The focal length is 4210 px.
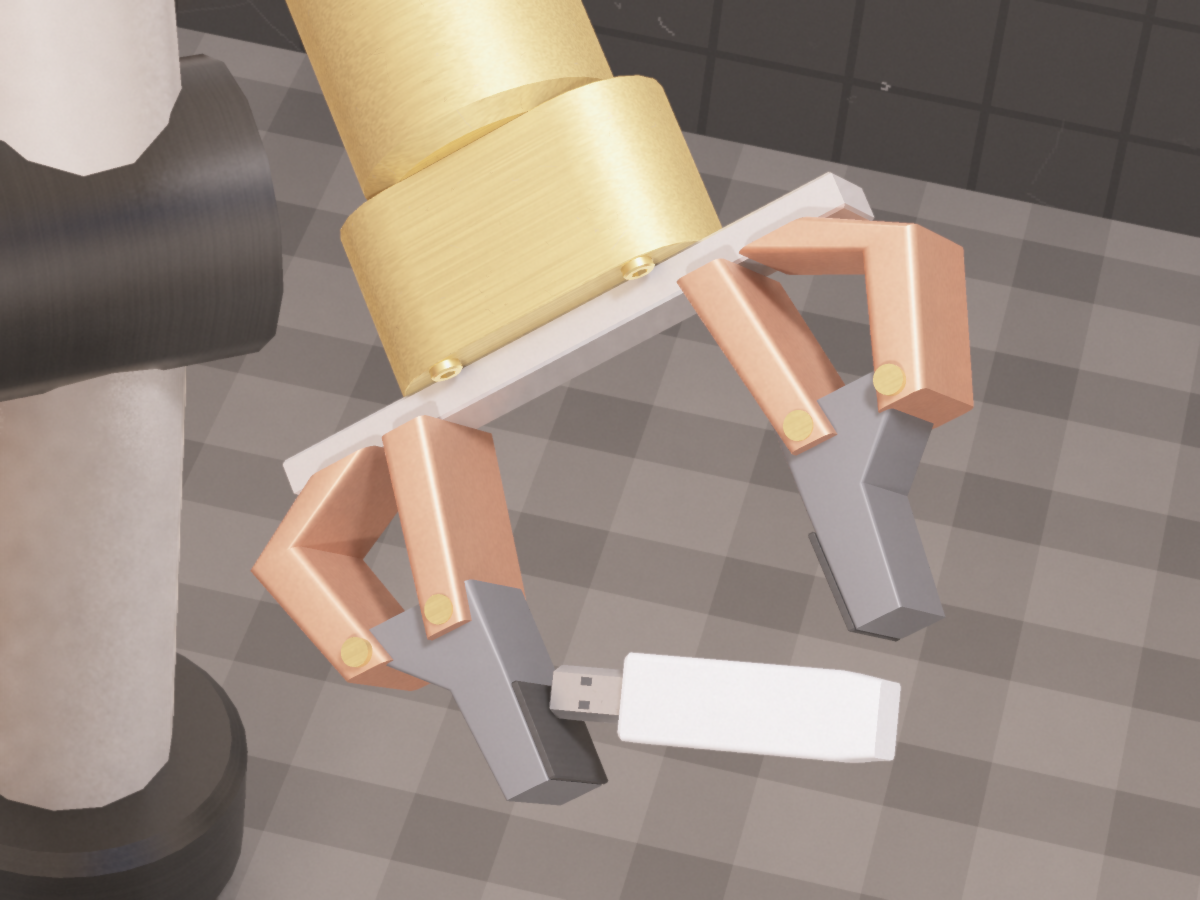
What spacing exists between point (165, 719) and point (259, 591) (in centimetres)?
11.6

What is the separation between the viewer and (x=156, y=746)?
0.99m

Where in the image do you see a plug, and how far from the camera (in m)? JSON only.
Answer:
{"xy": [735, 706], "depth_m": 0.615}

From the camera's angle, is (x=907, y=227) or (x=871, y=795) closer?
(x=907, y=227)

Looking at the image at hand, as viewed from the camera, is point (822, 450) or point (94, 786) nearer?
point (822, 450)

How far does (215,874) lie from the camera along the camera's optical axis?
1.00 meters

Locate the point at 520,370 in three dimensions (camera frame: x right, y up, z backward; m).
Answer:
(-0.012, 0.012, -0.633)

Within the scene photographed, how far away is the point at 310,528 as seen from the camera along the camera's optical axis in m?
0.64

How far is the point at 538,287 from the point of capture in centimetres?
62.5

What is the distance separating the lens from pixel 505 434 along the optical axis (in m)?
1.16

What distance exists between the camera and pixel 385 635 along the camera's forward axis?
2.075 ft

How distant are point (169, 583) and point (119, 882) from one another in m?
0.07

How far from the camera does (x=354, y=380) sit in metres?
1.17

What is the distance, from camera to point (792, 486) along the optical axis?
3.780ft

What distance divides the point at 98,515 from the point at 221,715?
100 millimetres

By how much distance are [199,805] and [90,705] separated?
4.2 centimetres

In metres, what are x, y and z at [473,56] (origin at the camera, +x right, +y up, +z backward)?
(-0.019, 0.059, -0.628)

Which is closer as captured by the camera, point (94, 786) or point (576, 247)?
point (576, 247)
